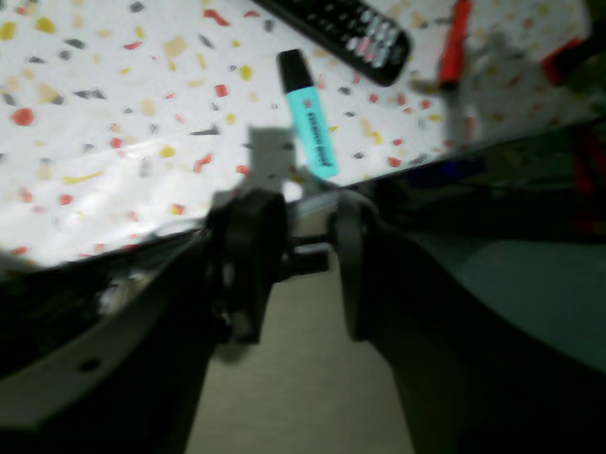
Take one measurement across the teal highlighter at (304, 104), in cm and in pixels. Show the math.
True span ≈ 10.6 cm
Opposite edges: (290, 50), (325, 178)
Span in pixels = √((325 − 290)² + (178 − 50)²) = 133 px
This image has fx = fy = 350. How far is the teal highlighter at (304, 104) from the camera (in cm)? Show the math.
Depth = focal length × true span ÷ span in pixels = 350 × 10.6 ÷ 133 = 27.9 cm
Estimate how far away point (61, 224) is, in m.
0.249
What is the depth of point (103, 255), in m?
0.269
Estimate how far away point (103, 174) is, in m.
0.255
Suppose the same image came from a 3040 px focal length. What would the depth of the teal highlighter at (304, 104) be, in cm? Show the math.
Depth = focal length × true span ÷ span in pixels = 3040 × 10.6 ÷ 133 = 242.3 cm
